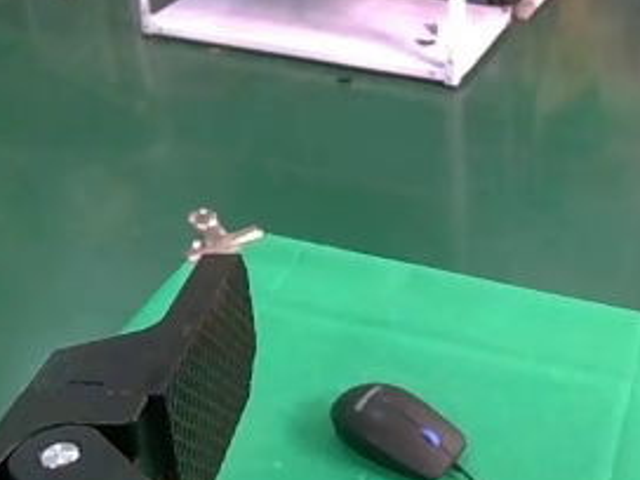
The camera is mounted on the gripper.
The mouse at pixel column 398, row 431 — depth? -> 73 centimetres.
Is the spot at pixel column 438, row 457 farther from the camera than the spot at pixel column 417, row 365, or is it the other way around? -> The spot at pixel column 417, row 365.
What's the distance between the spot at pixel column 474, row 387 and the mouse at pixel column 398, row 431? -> 10 centimetres.
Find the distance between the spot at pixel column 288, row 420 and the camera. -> 80 centimetres.
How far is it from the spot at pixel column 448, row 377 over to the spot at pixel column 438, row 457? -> 11 centimetres.
